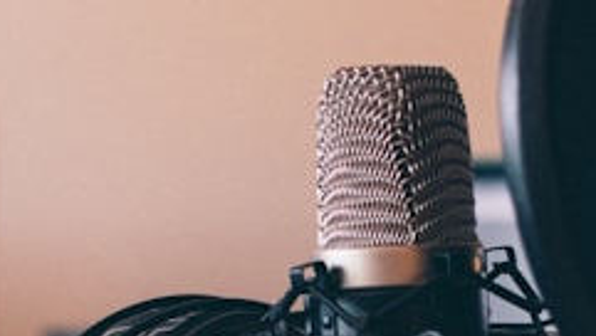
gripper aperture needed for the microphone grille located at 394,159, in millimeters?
46 mm
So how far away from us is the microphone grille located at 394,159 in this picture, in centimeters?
75.0 cm
